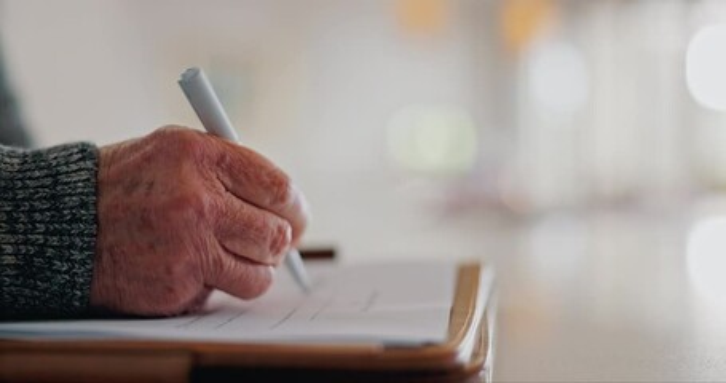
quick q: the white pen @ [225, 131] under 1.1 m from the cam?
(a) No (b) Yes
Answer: b
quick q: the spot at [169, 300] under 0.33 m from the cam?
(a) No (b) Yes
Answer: a
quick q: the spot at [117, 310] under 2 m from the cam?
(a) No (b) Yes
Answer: b
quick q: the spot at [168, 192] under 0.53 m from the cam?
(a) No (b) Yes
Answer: a
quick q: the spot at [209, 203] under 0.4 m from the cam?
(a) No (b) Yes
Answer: a
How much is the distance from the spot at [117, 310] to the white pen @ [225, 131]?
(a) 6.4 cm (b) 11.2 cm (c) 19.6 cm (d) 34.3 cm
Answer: b
